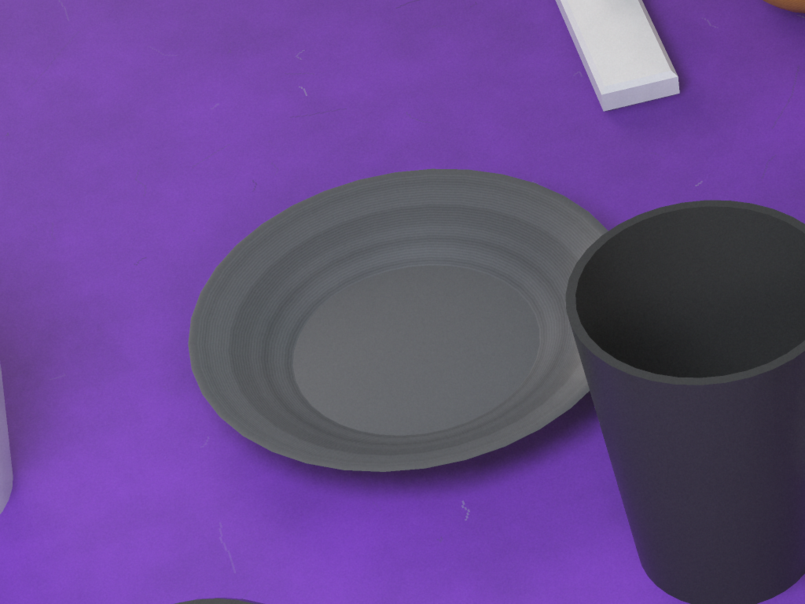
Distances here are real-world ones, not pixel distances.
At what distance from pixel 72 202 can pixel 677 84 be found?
0.234m

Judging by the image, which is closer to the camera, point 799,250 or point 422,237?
point 799,250

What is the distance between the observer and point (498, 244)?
1.038m

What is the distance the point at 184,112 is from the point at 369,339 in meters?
0.166

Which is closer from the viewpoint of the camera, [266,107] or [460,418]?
[460,418]

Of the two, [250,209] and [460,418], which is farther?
[250,209]

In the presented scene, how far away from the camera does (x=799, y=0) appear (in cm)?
110.3

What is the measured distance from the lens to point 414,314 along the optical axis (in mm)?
1024

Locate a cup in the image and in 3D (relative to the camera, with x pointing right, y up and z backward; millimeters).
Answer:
(702,435), at (87, -39, -843)

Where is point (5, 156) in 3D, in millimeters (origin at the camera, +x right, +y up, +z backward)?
(-155, 57, -1133)

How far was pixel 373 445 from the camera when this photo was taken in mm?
969

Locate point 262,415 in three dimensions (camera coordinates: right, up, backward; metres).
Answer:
(-0.047, -0.038, -0.980)

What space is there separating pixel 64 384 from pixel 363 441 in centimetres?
12.1

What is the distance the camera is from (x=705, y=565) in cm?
89.1

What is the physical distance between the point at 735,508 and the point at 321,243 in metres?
0.235

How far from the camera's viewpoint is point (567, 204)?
1.031 metres

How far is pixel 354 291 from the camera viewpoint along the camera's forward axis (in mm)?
1038

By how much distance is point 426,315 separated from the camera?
1023 mm
